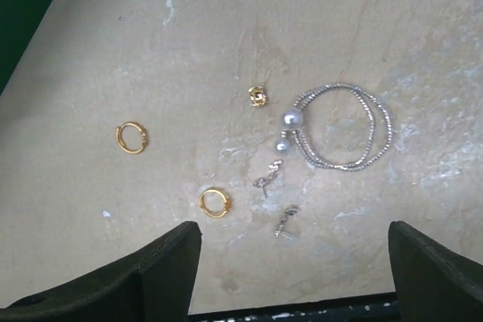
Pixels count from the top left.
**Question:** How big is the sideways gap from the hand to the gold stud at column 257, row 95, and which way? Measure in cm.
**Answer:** 2.5 left

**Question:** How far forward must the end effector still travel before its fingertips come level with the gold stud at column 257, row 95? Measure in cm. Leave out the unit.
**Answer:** 12.4

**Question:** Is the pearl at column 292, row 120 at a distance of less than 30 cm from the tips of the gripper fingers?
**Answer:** yep

